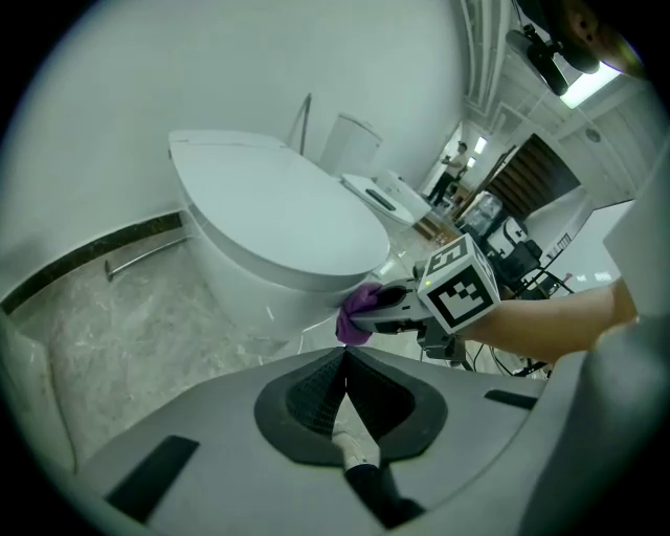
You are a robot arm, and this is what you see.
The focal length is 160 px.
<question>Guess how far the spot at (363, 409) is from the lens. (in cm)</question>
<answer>8.4 cm</answer>
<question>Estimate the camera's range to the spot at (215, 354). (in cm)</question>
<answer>41.5 cm</answer>
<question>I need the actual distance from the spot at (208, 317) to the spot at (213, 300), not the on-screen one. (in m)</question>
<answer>0.073 m</answer>
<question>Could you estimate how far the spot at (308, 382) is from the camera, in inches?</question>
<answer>2.6 in</answer>
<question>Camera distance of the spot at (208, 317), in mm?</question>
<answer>478 mm</answer>
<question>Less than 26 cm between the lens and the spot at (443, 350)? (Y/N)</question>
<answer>Y</answer>
